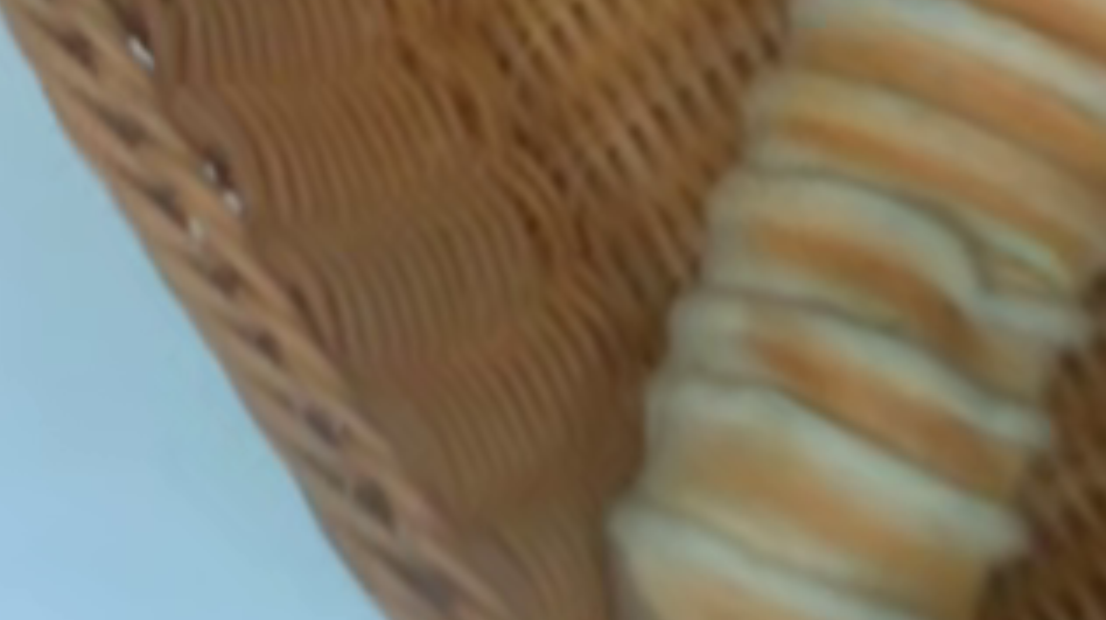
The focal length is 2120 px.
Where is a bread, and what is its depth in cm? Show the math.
Pixel: (957, 131)
Opposite edges: (715, 191), (1086, 329)
Size in the image = √((1086 - 715)² + (329 - 191)²) = 396 px
True size ≈ 5.9 cm
Distance from the camera = focal length × true size / size in the image = 2120 × 5.9 / 396 = 31.6 cm
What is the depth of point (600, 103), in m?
0.36
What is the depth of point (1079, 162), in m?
0.31
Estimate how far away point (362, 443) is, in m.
0.29
